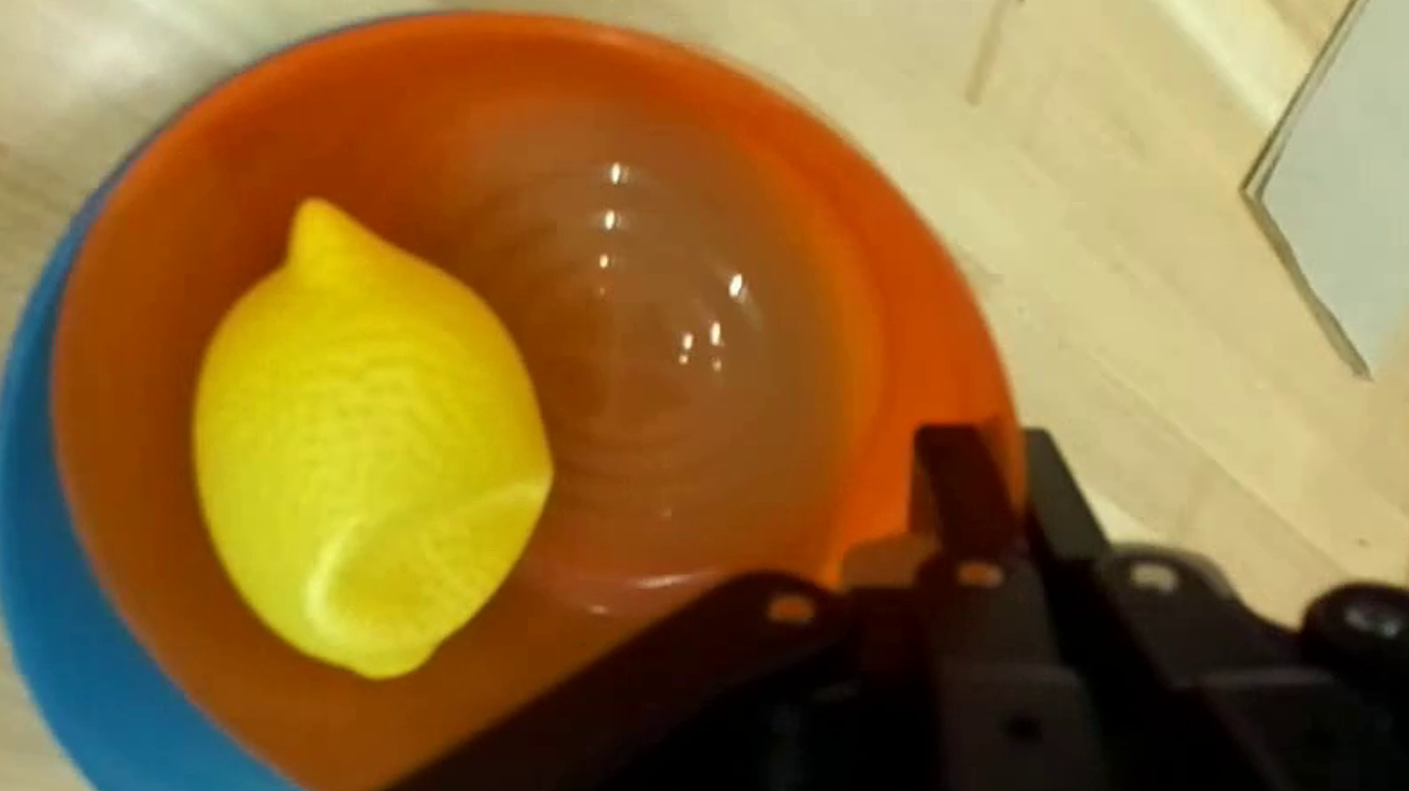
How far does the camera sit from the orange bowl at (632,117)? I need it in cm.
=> 17 centimetres.
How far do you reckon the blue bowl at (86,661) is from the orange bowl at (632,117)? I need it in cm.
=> 10 centimetres.
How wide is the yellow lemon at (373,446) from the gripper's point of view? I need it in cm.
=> 5 centimetres.
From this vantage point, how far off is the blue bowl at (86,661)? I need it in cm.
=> 16 centimetres.
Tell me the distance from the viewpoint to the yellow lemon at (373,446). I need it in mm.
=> 158 millimetres.
